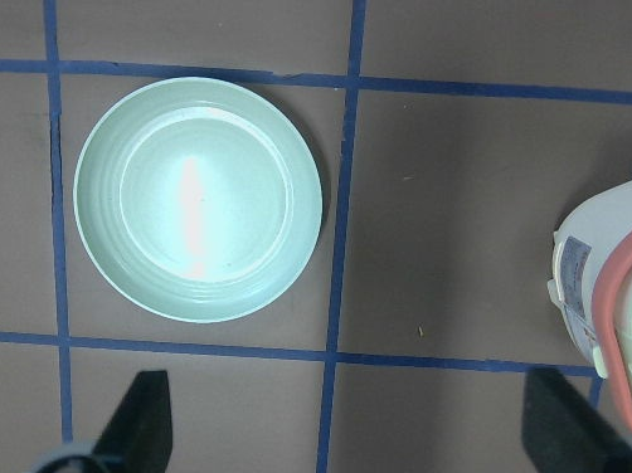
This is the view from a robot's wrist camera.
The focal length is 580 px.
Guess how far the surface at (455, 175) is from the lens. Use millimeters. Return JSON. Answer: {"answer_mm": 488}
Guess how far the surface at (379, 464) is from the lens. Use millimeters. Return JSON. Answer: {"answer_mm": 530}
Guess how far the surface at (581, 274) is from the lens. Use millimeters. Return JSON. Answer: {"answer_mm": 409}
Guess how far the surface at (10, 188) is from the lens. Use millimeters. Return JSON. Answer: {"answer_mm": 486}
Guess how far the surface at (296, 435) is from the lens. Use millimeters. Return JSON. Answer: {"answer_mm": 525}
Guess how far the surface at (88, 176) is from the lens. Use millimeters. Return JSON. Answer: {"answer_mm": 474}
